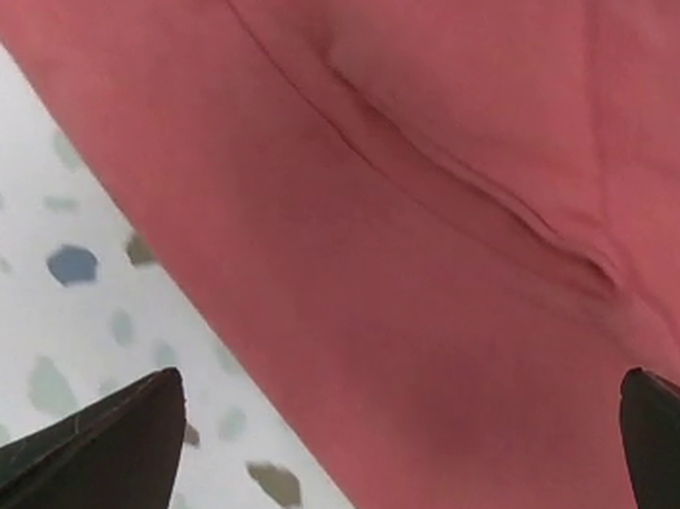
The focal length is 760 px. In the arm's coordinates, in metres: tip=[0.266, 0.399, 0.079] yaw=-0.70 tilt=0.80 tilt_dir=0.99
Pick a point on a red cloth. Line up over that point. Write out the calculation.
Red cloth: pixel (483, 120)
Spot straight below the gripper: (429, 344)
Offset right in the image: about 0.015 m
Offset up in the image: about 0.062 m
Image right, in the arm's axes = (cos(yaw), sin(yaw)) = (cos(-0.70), sin(-0.70)) = (0.765, -0.644)
Image up, in the arm's axes = (-sin(yaw), cos(yaw)) = (0.644, 0.765)
Move = offset right * image right + offset up * image up = 0.015 * (0.765, -0.644) + 0.062 * (0.644, 0.765) = (0.051, 0.038) m
New position = tip + move = (0.266, 0.399) + (0.051, 0.038) = (0.317, 0.437) m
Distance to move = sqrt(0.051^2 + 0.038^2) = 0.064 m
Lined up before the move (within 0.02 m)? 0.064 >= 0.02, so no
